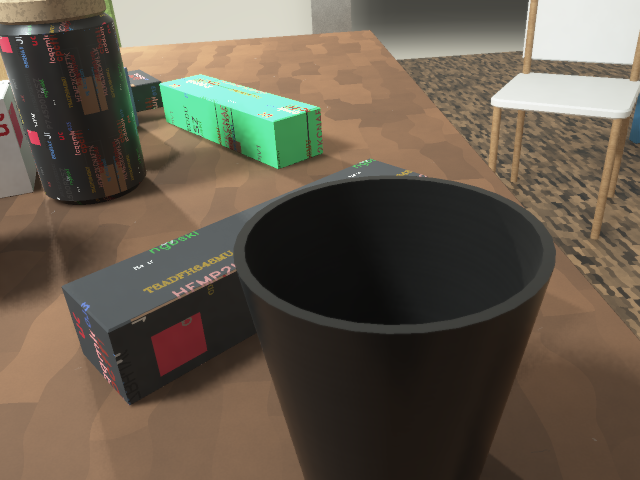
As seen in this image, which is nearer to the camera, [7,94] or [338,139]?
[7,94]

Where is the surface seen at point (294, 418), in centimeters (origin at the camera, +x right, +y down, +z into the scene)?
(-0.7, 5.0, 16.0)

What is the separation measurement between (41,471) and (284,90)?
519 millimetres

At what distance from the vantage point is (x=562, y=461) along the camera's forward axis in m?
0.197

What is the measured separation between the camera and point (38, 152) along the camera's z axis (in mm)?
389

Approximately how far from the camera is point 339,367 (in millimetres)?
131

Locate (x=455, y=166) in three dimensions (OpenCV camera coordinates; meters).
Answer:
(0.101, -0.055, 0.431)

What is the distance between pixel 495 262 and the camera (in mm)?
177

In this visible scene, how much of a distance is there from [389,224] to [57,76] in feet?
0.872

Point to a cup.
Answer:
(393, 277)

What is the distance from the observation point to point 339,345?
0.126m

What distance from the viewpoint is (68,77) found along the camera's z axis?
361mm

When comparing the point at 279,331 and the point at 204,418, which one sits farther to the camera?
the point at 204,418

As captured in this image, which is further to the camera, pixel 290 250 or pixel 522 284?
pixel 290 250

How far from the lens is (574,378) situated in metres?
0.231

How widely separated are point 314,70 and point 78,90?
1.358 feet

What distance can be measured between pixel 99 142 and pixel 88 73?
0.045 m

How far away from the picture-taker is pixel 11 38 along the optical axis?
35.0cm
